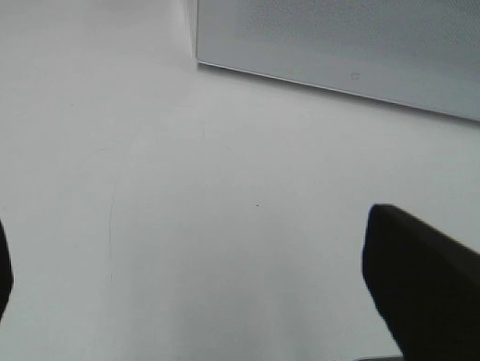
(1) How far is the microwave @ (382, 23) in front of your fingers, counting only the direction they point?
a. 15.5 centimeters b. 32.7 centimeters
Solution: b
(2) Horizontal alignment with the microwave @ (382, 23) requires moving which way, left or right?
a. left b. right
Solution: b
